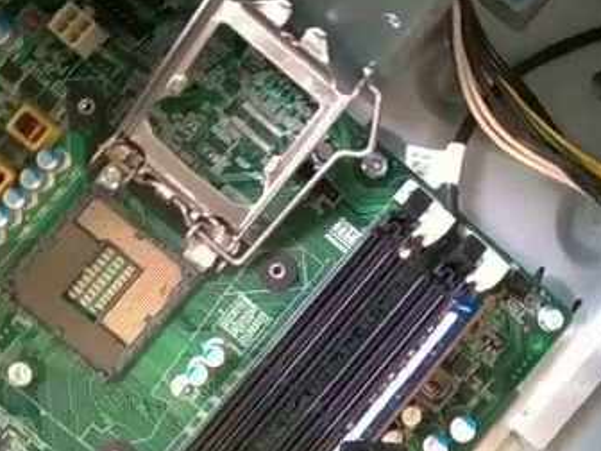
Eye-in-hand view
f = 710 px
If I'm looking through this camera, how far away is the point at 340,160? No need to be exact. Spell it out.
eight inches

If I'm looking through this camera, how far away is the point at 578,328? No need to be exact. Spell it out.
nine inches

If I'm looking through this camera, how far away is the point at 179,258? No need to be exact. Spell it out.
eight inches

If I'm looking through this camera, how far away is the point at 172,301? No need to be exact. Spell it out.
eight inches

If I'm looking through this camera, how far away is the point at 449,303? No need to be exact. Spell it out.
eight inches

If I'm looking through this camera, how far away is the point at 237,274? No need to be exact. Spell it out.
eight inches

